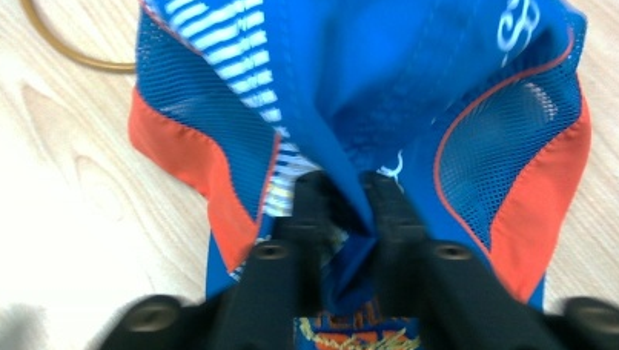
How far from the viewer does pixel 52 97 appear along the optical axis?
0.19 metres

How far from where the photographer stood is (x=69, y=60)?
19.5cm

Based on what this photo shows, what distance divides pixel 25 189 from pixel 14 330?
0.243ft

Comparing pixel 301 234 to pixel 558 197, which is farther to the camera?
pixel 558 197

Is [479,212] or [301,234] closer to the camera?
[301,234]

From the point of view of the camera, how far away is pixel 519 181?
14.7cm

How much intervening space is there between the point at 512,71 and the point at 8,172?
0.843 feet

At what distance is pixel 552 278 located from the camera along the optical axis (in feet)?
0.50

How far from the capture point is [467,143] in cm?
14.2

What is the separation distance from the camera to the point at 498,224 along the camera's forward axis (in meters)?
0.15

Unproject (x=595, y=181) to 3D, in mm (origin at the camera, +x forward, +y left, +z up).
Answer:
(159, -139, -3)

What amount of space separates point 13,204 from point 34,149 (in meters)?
0.03

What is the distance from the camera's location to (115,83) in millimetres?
191

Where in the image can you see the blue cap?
(420, 94)

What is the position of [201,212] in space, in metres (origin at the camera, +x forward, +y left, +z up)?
(0.175, 0.056, -0.020)

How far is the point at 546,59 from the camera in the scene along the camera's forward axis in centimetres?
12.1

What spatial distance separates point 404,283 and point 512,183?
10.3cm

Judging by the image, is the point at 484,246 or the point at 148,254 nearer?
the point at 484,246
